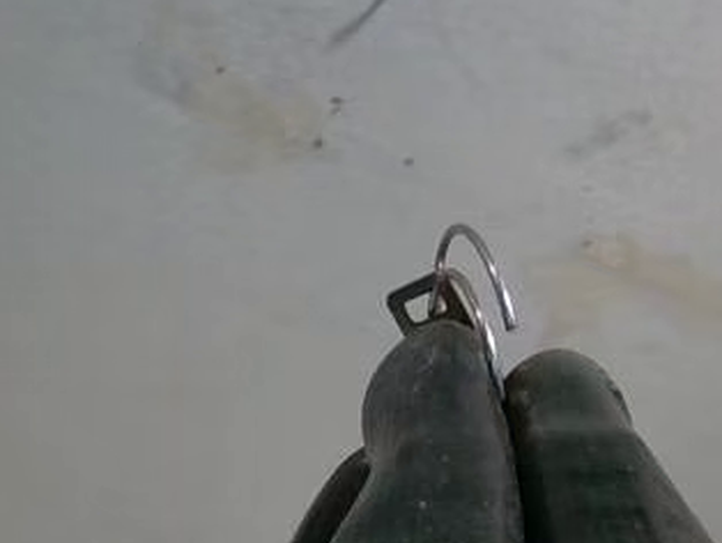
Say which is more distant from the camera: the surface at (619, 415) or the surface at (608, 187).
The surface at (608, 187).

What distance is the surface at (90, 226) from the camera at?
609 millimeters.

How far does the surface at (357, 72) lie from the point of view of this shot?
568 millimeters.

